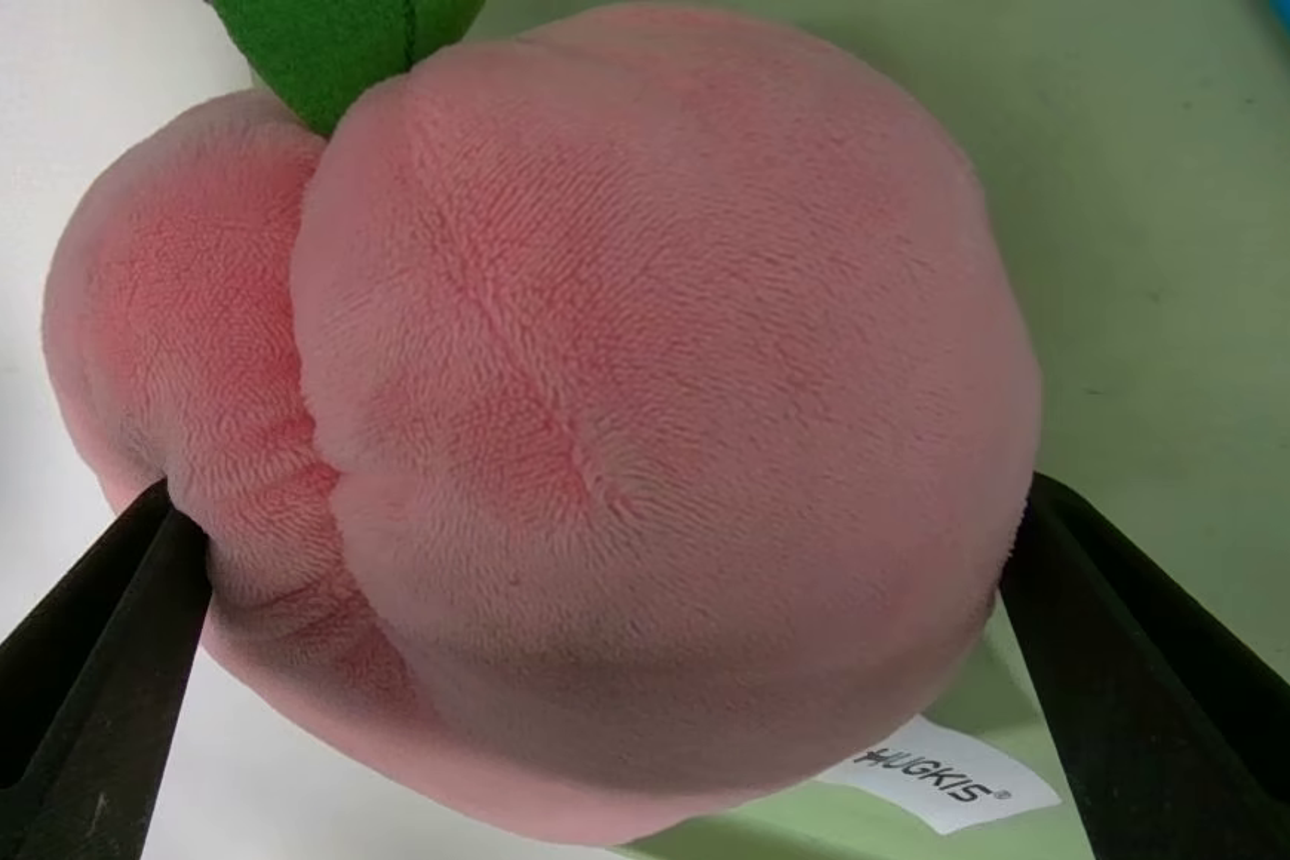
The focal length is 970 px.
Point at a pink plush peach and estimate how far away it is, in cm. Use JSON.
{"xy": [552, 358], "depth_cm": 7.1}
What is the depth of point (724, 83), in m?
0.074
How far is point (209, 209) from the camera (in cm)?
9.1
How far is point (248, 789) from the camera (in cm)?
31.6
